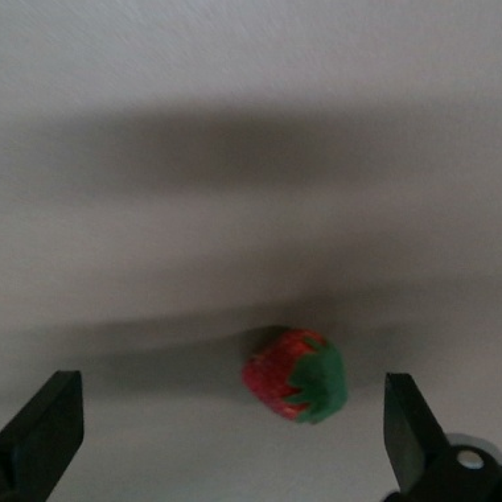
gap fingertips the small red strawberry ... 2 cm.
